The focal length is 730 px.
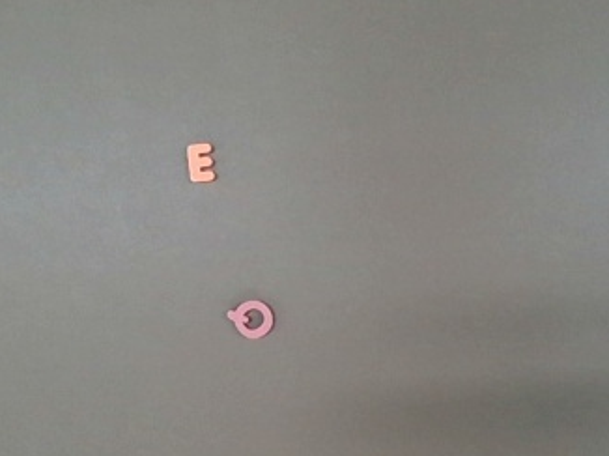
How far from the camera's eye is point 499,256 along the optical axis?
0.620m

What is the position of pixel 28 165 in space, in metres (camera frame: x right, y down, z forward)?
(-0.235, -0.052, 0.626)

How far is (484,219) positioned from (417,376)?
147 mm

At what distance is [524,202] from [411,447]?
233mm

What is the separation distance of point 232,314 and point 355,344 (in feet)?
0.358

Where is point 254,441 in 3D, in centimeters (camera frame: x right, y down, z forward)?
(-4.3, 18.7, 62.1)

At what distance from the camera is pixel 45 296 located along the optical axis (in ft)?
2.050

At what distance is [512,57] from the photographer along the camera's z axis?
622mm

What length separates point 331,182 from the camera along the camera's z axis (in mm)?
623

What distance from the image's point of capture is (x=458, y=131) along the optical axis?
2.039 ft

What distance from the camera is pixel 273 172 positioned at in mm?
623

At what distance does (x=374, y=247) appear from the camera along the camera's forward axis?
621 mm

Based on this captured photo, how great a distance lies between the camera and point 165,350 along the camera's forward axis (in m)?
0.623

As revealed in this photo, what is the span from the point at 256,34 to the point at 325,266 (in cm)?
20.4

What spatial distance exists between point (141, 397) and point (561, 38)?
1.551ft

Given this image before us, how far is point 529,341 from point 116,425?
36.7cm

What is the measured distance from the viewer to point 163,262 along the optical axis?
2.047 feet

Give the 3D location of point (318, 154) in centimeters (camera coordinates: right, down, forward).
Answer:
(1.2, -6.2, 62.3)
